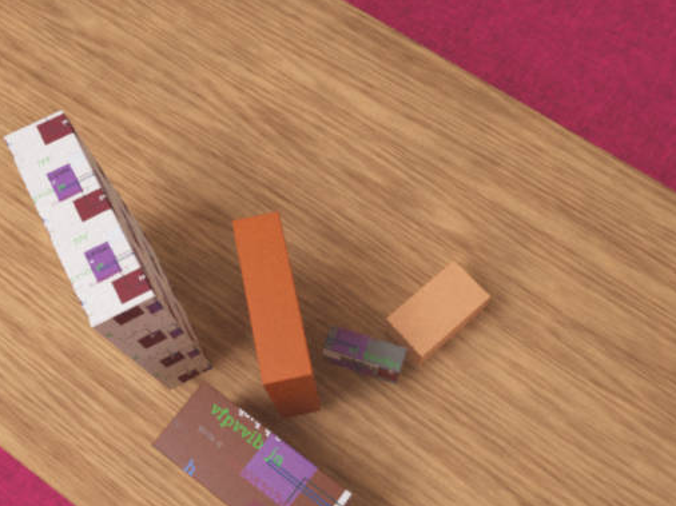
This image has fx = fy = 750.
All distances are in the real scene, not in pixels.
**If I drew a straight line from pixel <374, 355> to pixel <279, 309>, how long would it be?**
15.2 cm

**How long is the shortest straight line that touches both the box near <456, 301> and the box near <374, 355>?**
0.9 cm

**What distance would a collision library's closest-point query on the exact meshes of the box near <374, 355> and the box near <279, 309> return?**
1.5 cm

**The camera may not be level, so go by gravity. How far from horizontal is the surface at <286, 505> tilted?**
0°

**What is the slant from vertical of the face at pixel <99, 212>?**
90°

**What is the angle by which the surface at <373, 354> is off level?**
1°

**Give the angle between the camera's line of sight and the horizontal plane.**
69°

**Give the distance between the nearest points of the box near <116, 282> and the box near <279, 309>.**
6.3 cm

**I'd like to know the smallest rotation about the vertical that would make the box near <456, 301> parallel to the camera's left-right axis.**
41°

